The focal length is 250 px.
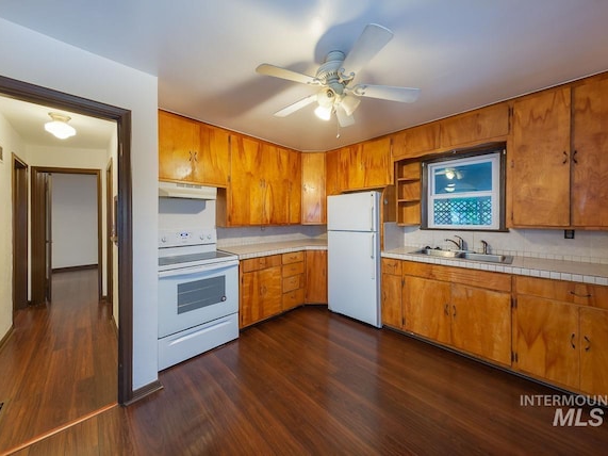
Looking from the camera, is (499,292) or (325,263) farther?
(325,263)

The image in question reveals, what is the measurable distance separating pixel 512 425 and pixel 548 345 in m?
0.71

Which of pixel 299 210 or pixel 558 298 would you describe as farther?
pixel 299 210

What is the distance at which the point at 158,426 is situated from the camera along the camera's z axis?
1585 millimetres

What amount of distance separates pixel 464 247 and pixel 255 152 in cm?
272

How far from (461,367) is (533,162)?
186 cm

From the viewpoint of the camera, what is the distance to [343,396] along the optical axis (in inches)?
72.9

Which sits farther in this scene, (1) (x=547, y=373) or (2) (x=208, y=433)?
(1) (x=547, y=373)

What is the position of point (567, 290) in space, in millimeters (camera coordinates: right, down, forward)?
(1886, 446, 1832)

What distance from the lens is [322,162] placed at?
3859 mm

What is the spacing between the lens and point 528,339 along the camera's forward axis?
1998 millimetres

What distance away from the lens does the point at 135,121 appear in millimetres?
1792

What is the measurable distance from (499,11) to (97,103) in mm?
2362

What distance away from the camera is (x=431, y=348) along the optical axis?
2.53 meters

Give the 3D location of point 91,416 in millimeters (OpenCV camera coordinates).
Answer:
(-1399, 1232, 1653)

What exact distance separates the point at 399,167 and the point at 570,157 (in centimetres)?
153

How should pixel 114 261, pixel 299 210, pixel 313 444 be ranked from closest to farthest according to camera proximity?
1. pixel 313 444
2. pixel 114 261
3. pixel 299 210

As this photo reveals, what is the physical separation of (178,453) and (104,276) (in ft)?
11.4

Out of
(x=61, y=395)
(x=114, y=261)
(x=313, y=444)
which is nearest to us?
(x=313, y=444)

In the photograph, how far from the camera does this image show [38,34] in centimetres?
142

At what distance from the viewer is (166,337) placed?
85.4 inches

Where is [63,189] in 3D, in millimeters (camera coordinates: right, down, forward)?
(-5708, -925, 5963)

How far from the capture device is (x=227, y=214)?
2995 millimetres
